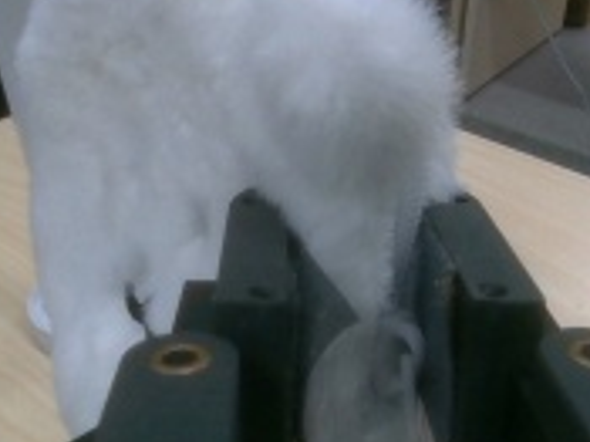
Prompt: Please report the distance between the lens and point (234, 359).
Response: From where the picture was taken, point (234, 359) is about 69 millimetres away.

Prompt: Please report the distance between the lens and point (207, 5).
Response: From where the picture was taken, point (207, 5) is about 106 millimetres away.

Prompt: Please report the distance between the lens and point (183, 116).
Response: From where the picture was taken, point (183, 116) is about 122 millimetres away.

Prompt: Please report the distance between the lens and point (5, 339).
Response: From where the picture was taken, point (5, 339) is about 365 millimetres away.

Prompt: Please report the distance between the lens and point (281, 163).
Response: From where the picture was taken, point (281, 163) is about 94 millimetres away.

